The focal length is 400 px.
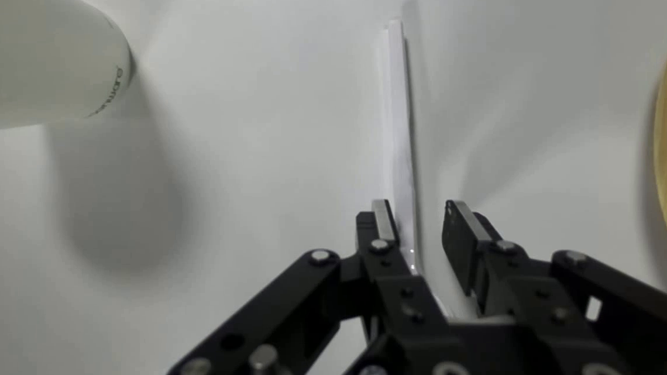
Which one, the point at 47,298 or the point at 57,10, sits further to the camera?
the point at 47,298

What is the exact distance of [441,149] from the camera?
174 millimetres

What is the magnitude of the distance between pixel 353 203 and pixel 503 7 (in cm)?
10.3

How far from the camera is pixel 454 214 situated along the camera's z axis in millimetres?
154

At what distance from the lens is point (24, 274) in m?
0.219

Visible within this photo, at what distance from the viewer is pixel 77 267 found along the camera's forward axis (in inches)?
8.38

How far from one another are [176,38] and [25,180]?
111 millimetres

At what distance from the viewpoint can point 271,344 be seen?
8.8cm

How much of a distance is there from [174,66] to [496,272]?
0.535 ft

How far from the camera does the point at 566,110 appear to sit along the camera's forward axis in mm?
164

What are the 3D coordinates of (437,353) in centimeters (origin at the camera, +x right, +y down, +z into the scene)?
(2.0, 3.1, 7.5)

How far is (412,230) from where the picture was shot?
0.177 m

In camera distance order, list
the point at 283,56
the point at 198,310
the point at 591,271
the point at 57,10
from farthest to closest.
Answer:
the point at 198,310 > the point at 283,56 > the point at 57,10 > the point at 591,271

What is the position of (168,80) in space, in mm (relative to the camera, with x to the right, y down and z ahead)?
(-77, -51, 189)

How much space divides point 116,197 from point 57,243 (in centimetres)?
4.4

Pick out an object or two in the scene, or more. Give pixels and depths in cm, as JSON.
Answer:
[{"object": "white cup", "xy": [42, 56], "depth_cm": 13.7}]

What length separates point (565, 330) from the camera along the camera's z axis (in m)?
0.082

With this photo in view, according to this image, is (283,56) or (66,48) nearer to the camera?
(66,48)
